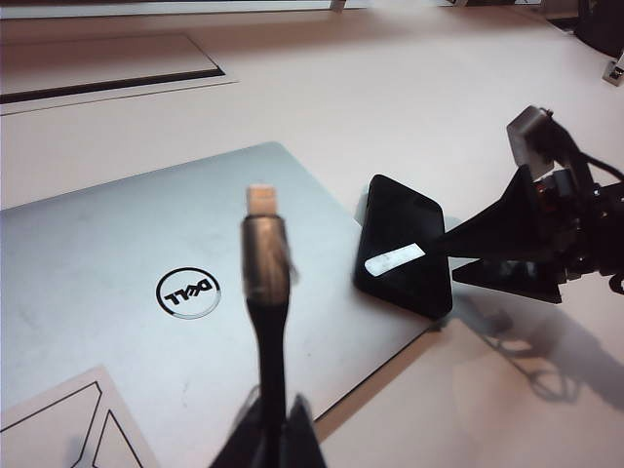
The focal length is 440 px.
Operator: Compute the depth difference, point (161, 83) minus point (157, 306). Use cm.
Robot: 19.3cm
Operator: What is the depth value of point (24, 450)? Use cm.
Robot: 20.7cm
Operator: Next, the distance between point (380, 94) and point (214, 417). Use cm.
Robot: 48.6cm
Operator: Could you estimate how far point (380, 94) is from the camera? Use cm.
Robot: 60.5cm
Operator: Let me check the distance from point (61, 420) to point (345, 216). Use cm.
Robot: 25.0cm
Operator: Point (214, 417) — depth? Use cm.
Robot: 24.4cm
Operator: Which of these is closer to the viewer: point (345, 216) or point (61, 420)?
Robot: point (61, 420)
